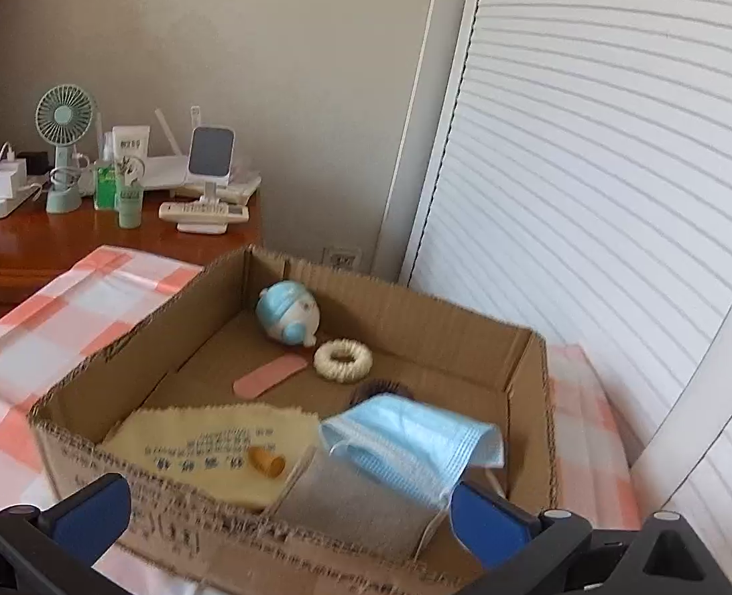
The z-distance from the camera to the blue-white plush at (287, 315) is 372 mm.
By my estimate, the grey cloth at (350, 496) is 253 mm from the camera.
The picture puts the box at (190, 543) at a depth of 197 mm.
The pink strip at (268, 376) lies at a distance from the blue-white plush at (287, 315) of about 48 mm.
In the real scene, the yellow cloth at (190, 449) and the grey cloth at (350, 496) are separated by 99 mm, point to point.
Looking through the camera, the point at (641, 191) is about 457 mm away.
